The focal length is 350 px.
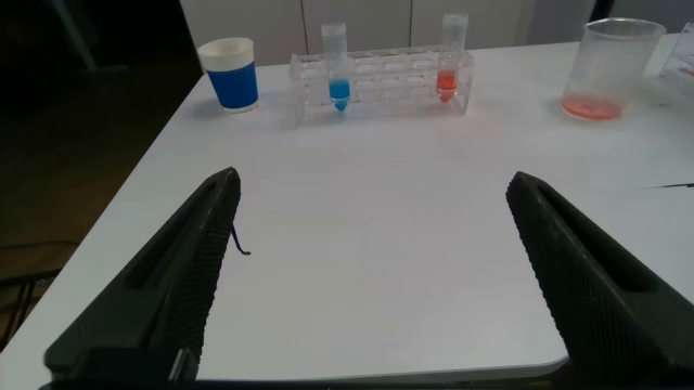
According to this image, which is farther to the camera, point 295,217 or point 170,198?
point 170,198

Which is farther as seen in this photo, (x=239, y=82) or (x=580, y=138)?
(x=239, y=82)

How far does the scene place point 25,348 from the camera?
26.3 centimetres

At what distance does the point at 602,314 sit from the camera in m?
0.07

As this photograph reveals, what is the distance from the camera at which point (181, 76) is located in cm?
276.1

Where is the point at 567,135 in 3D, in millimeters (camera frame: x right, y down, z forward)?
(276, -71, 422)

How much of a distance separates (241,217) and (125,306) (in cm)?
29.5

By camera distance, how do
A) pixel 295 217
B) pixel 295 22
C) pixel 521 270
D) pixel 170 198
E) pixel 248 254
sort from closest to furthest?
pixel 521 270 → pixel 248 254 → pixel 295 217 → pixel 170 198 → pixel 295 22

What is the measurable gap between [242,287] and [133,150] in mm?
2039

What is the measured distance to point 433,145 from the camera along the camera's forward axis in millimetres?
426

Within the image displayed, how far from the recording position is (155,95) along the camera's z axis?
8.247ft

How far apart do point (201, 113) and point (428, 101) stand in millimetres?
342

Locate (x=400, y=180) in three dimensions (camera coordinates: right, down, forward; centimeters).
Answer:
(6.5, -1.5, 38.0)

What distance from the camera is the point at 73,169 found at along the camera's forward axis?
6.171 ft

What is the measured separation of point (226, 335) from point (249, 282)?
0.155 ft

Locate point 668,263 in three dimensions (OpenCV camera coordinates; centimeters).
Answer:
(26.4, 5.6, 28.0)

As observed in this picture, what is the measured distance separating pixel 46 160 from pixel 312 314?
94.07 inches

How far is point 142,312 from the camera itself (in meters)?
0.07

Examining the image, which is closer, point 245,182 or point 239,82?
point 245,182

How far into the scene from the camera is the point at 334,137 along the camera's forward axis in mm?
457

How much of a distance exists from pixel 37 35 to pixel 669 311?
3837 mm

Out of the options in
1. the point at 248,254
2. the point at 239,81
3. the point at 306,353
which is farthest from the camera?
the point at 239,81

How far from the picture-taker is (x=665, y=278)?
270mm
